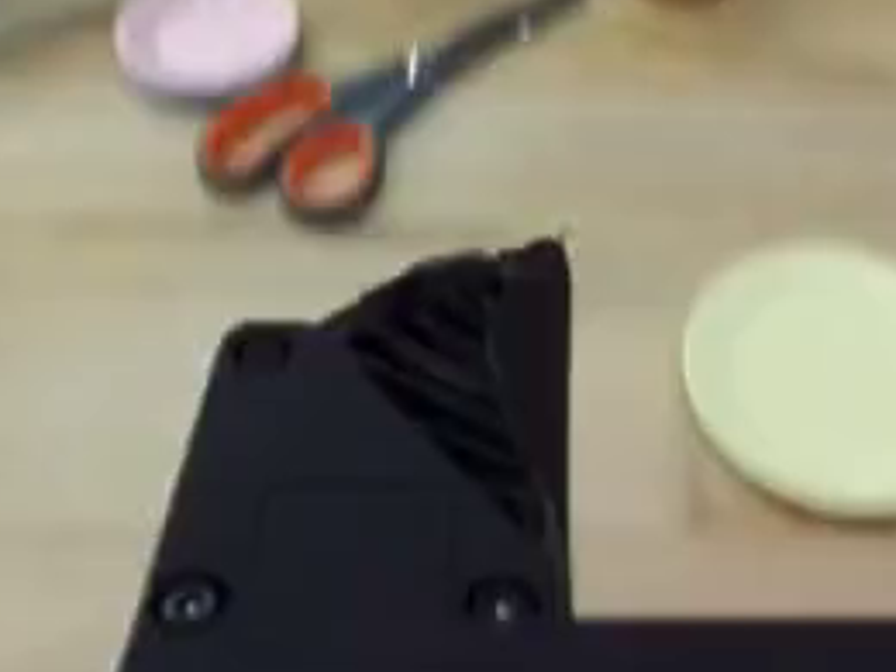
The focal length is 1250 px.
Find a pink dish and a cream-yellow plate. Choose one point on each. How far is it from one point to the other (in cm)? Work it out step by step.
Pink dish: pixel (208, 29), depth ≈ 57.2 cm
Cream-yellow plate: pixel (842, 373), depth ≈ 45.7 cm
Gap in the image plane ≈ 29.8 cm
Depth gap = 57.2 - 45.7 = 11.5 cm
Distance = √(gap in the image plane² + depth gap²) = √(29.8² + 11.5²) = 31.9 cm
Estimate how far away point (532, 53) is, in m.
0.58
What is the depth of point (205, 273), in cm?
48.1
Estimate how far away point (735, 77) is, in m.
0.57
